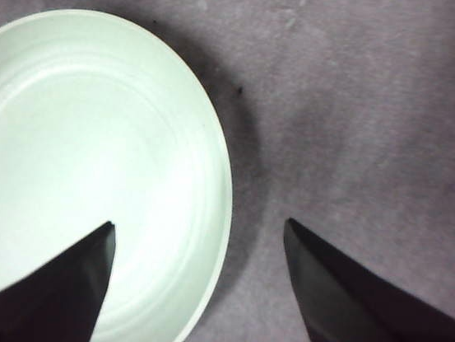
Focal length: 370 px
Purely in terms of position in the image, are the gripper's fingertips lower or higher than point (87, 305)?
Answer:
Higher
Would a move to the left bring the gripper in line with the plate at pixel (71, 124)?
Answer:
Yes
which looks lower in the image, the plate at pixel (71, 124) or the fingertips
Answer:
The fingertips
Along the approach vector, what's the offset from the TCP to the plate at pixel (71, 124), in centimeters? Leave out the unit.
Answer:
10.8
